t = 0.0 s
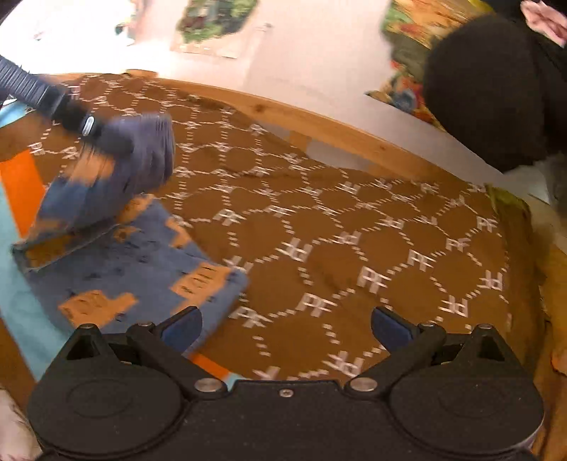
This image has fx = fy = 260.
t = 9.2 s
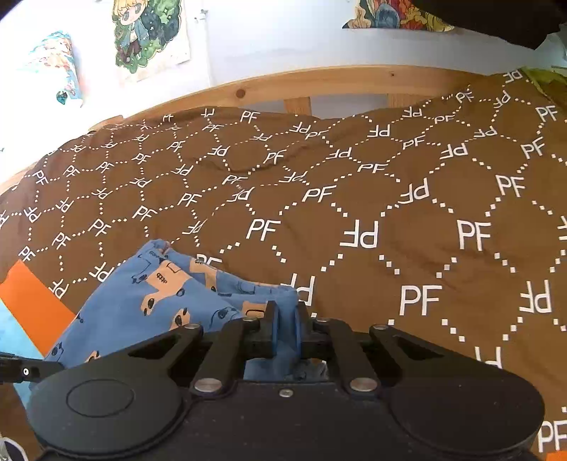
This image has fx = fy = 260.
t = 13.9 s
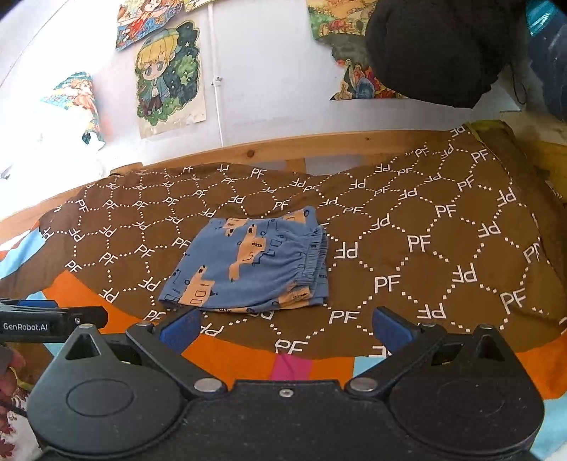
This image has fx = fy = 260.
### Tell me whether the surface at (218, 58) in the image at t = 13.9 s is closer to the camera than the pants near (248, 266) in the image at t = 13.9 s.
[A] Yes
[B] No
[B] No

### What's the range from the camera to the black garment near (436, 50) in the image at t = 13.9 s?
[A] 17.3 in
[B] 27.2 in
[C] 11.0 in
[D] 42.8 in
[C] 11.0 in

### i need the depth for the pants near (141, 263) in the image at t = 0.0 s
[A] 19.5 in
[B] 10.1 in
[B] 10.1 in

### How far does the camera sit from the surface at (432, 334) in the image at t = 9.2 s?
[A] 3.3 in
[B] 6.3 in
[B] 6.3 in

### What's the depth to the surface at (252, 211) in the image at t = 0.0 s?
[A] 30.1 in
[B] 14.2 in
[B] 14.2 in

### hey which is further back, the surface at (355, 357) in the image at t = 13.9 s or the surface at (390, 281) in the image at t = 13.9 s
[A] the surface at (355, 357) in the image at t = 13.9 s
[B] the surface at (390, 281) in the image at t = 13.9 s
[B] the surface at (390, 281) in the image at t = 13.9 s

